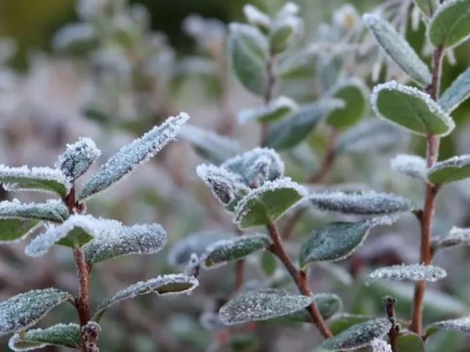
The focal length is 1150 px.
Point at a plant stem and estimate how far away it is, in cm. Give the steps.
Position in the image: (429, 200)
Edge pixels: (419, 334), (439, 46)
Span in pixels = sqrt((439 - 419)^2 + (334 - 46)^2) = 289 px
Physical span ≈ 5.5 cm
Depth = focal length * physical span / span in pixels = 1150 * 5.5 / 289 = 21.9 cm
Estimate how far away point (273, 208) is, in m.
0.21
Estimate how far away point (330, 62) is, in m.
0.29
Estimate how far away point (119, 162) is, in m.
0.19
